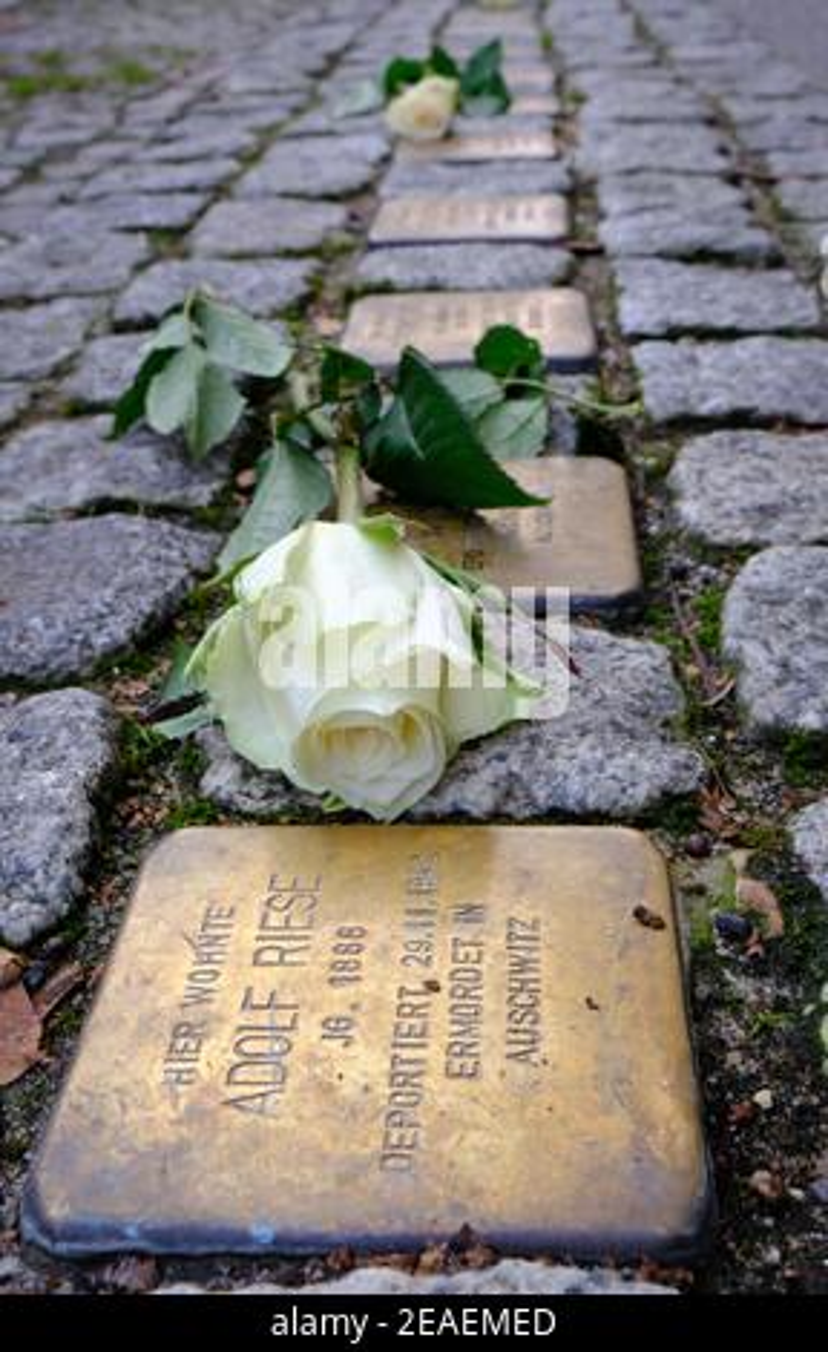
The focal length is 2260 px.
Query: Compare the green leaf near (435,447) with the white rose near (352,668): which one is closer to the camera? Use a full sentence.
Result: In the depth comparison of the green leaf near (435,447) and the white rose near (352,668), the closer one is the white rose.
Query: Say the depth of the brass memorial plaque near (386,1051). Use a full sentence.
Result: The scene depth at the brass memorial plaque near (386,1051) is 36.0cm.
Query: Determine whether pixel (401,749) is located at a distance greater than 50cm from the camera.
Result: No.
Query: Estimate the camera's range to pixel (740,674). Use a full sentence.
Result: Pixel (740,674) appears at a camera distance of 45.3cm.
Query: How far off is pixel (694,591) from whoever took this picture? Use a full sentence.
Result: In this image, the depth of pixel (694,591) is roughly 49.0cm.
Query: What distance separates pixel (524,752) from the camera? Use a full sentence.
Result: Pixel (524,752) has a depth from the camera of 42.8cm.
